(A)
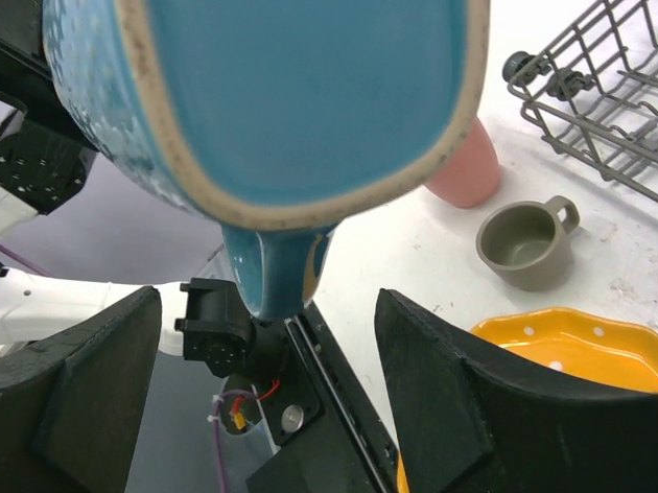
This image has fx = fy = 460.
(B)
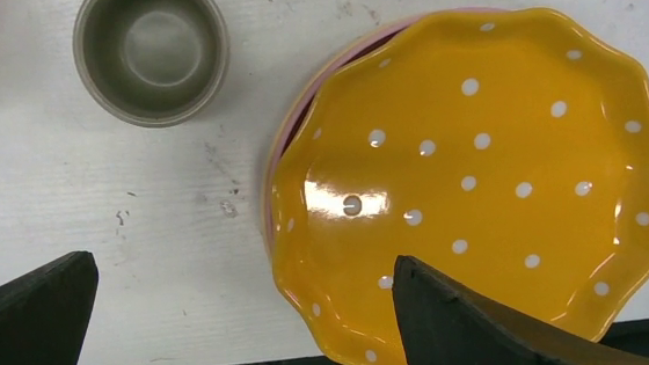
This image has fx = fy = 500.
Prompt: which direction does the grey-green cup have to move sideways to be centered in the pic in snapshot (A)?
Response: left

